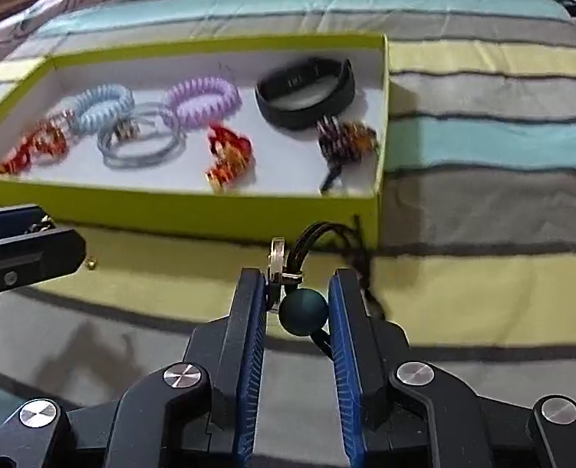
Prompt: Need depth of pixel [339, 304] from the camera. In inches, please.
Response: 4.3in

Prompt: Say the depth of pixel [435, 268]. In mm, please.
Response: 200mm

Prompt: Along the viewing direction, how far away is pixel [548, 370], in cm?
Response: 15.9cm

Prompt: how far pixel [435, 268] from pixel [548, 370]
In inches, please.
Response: 2.7in

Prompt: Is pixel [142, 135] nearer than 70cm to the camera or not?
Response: Yes

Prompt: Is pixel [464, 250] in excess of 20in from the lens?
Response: No

